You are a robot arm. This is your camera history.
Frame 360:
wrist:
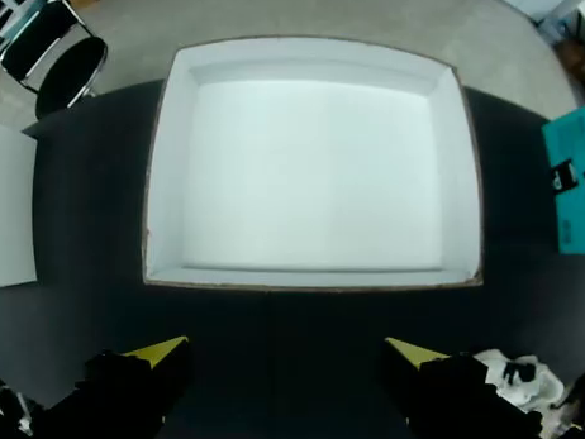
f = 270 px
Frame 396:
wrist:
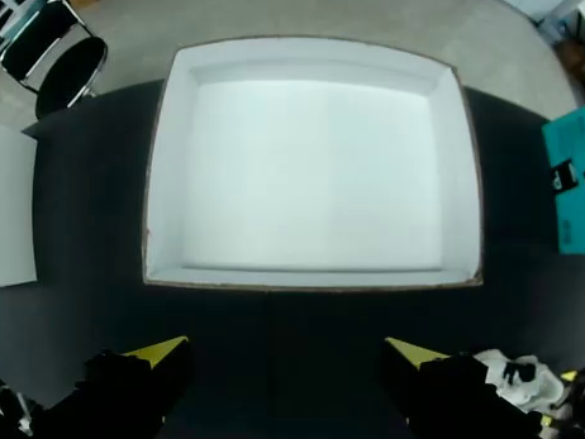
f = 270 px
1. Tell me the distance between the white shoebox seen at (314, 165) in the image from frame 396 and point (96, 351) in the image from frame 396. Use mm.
468mm
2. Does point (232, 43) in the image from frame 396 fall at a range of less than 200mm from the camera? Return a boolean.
False
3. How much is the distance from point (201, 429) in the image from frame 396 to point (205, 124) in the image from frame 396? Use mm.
481mm
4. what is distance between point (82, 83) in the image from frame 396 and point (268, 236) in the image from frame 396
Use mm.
923mm
